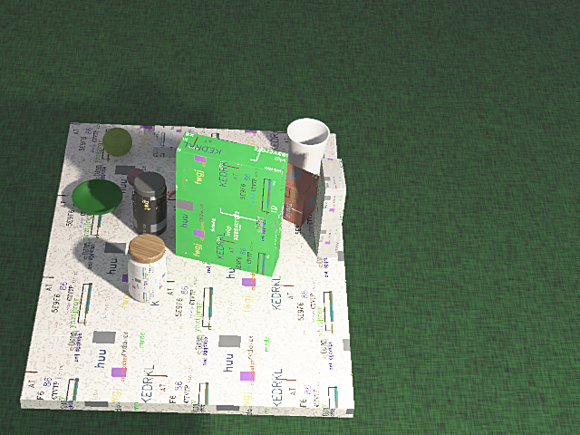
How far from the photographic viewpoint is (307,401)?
2148 mm

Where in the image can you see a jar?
(147,267)

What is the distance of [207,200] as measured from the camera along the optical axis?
2.261m

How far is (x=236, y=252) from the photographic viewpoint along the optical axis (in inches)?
92.01

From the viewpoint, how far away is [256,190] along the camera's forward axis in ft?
7.261

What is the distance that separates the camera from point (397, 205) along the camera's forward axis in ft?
12.430

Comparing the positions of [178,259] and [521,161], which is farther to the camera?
[521,161]

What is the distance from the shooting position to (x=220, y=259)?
2.362 m

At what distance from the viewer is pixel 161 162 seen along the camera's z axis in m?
2.584

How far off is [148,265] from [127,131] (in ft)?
1.496

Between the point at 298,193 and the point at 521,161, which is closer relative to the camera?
the point at 298,193

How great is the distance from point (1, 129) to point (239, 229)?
186.6 cm

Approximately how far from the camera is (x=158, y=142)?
258.4 centimetres

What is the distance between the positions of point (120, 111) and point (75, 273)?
1764 mm

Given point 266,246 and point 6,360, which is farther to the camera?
point 6,360

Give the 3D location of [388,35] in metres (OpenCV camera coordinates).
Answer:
(0.367, -0.678, 4.456)

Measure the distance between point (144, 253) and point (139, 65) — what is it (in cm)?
210.9

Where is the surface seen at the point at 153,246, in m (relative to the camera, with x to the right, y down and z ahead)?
(-0.255, 0.055, 2.229)
